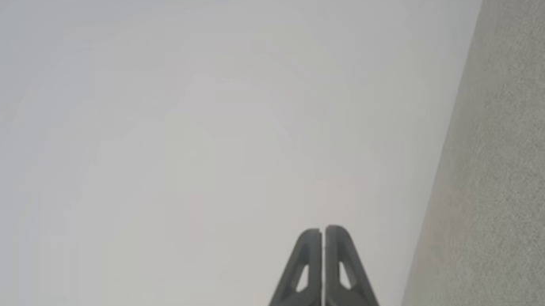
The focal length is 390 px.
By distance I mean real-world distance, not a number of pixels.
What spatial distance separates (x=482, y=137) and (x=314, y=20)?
286 mm

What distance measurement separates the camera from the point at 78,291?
0.67 metres

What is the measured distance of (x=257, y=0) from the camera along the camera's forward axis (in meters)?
0.49

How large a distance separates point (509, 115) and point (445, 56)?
292 mm

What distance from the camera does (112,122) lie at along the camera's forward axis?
1.805 feet

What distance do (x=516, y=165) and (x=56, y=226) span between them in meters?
0.63

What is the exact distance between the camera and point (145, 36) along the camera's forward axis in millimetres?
507

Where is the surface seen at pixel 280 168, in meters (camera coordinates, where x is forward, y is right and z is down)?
(0.578, 0.014, 0.024)

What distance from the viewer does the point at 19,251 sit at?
64.1cm

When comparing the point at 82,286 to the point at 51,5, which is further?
the point at 82,286

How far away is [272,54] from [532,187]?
37.5 centimetres

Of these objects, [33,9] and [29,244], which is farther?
[29,244]

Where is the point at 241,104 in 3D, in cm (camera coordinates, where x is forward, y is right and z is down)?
(54.6, -4.1, -6.5)

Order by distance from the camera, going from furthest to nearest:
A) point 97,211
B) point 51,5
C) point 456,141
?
1. point 97,211
2. point 51,5
3. point 456,141

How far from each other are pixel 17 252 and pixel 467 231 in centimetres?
66.3

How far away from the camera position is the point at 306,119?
0.55 metres

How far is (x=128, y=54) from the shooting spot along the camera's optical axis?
515 millimetres

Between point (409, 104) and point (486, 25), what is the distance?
0.745 ft

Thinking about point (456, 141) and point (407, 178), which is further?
point (407, 178)

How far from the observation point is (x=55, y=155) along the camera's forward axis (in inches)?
22.54

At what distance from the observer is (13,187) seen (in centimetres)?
59.7

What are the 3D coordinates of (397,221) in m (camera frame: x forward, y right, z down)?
(0.606, 0.202, 0.111)

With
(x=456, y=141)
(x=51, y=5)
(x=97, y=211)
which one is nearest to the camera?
(x=456, y=141)
